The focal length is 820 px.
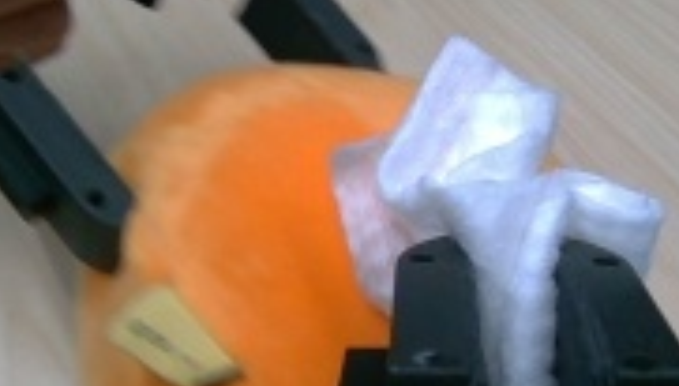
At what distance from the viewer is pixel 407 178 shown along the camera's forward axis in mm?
121

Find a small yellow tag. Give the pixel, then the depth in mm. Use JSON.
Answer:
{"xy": [170, 342], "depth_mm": 114}

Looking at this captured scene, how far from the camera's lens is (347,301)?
116 mm

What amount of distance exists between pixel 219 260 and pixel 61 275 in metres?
0.153

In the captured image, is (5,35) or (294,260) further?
(5,35)

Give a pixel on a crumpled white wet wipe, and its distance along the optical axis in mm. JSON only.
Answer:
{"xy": [493, 178], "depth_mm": 117}

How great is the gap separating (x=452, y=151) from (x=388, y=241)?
17 mm

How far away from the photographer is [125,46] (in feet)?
1.132

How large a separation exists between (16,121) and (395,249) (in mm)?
71

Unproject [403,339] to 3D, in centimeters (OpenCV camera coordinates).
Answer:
(0.6, 1.4, 7.7)

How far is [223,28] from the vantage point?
355mm

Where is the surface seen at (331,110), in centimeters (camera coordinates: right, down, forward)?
(-0.1, -1.5, 14.8)

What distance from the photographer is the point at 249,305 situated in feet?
0.379

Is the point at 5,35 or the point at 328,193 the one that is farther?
the point at 5,35

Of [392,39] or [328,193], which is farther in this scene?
[392,39]

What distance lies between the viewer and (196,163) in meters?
0.139

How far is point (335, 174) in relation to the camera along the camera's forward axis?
132 mm

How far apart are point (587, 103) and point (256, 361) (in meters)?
0.246

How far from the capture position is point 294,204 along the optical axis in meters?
0.128
